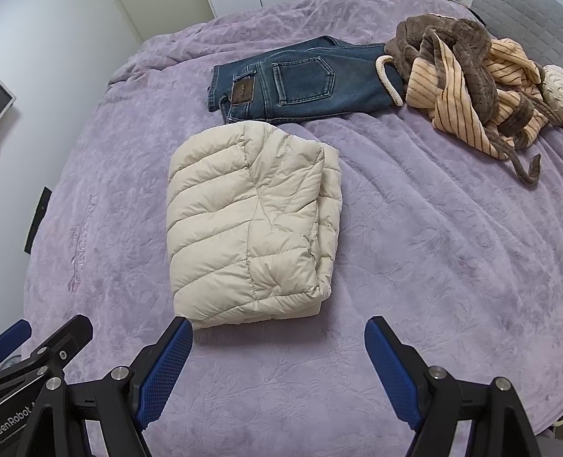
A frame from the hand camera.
What's the as-the-crow-flies distance from the surface at (239, 407) to the surface at (105, 256) (centimetres)? Round it. Answer: 34 cm
Depth comparison between the surface at (105, 256) and the surface at (292, 214): which is farther? Answer: The surface at (105, 256)
Looking at this photo, what's the depth of the surface at (132, 251) (centimetres)? Round it. Answer: 38 cm
Compare the surface at (239, 407) with the surface at (446, 111): which one is closer to the camera? Answer: The surface at (239, 407)
I need the actual distance from the surface at (132, 251) to the surface at (292, 214), not the on-screen one. Give it in centimetres. Round it. Answer: 27 cm
Which is the more distant of the surface at (67, 188) and the surface at (447, 80)? Answer: The surface at (67, 188)
